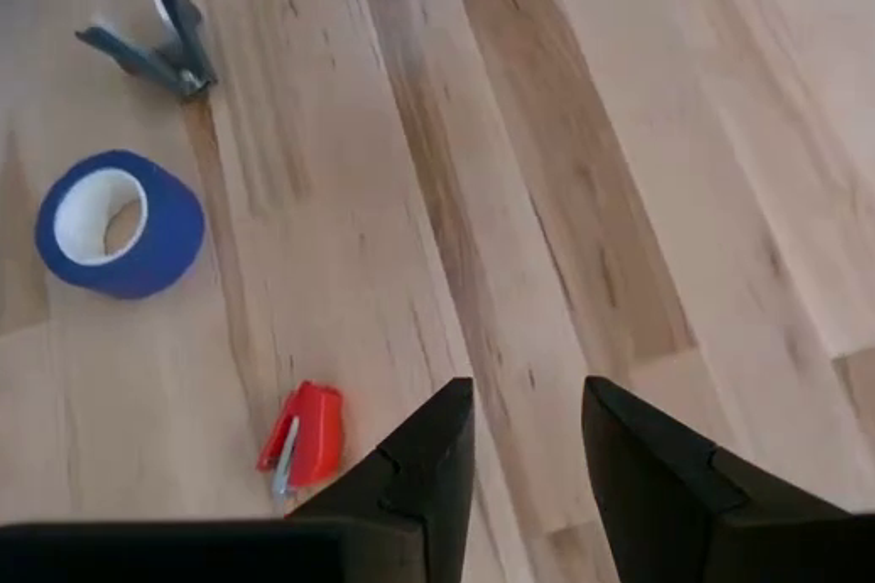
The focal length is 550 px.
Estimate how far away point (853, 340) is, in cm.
20.8
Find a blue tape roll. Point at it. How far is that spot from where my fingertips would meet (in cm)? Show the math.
Where the fingertips would meet: at (535, 398), depth: about 10.9 cm
Blue tape roll: at (114, 178), depth: about 24.0 cm
Ahead = object depth - fingertip depth = 24.0 - 10.9 = 13.1 cm
Right of the fingertips: about -17.4 cm
Down from the fingertips: about -7.5 cm
Total distance = sqrt(ahead^2 + right^2 + down^2) = sqrt(13.1^2 + (-17.4)^2 + (-7.5)^2) = 23.0 cm
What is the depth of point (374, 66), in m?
0.261
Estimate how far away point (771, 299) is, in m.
0.215
